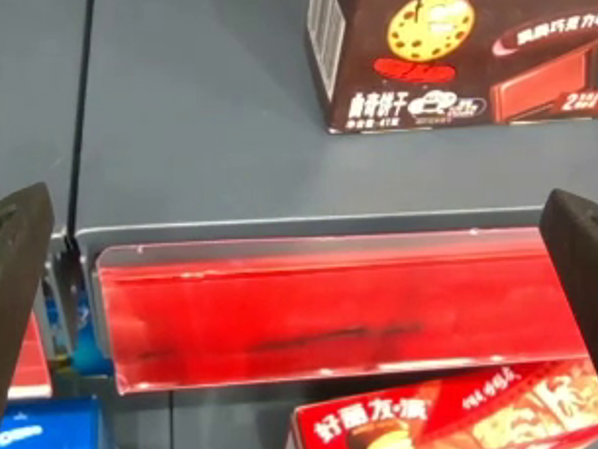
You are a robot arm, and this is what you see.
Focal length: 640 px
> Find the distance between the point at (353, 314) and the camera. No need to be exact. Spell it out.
eighteen centimetres
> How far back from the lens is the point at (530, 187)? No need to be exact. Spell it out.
nineteen centimetres
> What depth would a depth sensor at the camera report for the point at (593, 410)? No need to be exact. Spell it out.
forty-five centimetres
